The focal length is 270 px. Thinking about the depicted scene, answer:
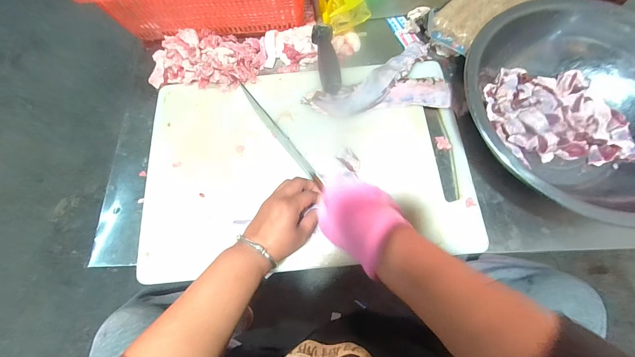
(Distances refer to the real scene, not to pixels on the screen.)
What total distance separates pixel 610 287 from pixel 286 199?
38.15 inches

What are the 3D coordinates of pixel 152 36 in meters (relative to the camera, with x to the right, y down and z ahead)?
(-0.294, -0.254, 0.487)

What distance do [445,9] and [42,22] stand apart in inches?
57.68

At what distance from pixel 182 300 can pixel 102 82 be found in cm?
109.5

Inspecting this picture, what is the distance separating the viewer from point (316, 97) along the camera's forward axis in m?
0.425

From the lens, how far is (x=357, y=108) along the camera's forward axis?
1.391 ft

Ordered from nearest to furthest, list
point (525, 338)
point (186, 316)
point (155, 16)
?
point (525, 338)
point (186, 316)
point (155, 16)

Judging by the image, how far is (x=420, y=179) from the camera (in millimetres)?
404

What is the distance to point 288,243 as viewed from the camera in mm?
324

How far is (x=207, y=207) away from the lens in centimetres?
39.3

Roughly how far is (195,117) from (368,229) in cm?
34.5

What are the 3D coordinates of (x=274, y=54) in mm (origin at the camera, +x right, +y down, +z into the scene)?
(-75, -216, 476)

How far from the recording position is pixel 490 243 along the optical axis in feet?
1.261

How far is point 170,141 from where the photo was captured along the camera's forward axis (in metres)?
0.429

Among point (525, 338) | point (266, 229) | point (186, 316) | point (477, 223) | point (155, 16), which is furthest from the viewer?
point (155, 16)

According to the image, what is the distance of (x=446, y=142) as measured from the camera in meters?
0.427

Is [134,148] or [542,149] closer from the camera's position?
[542,149]

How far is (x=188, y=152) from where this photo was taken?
1.380 feet

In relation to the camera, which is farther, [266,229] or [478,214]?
[478,214]

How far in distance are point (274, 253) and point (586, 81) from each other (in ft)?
1.800

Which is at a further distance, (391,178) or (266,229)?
(391,178)

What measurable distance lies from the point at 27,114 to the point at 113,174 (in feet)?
2.673

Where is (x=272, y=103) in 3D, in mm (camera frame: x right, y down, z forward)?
(-73, -122, 443)
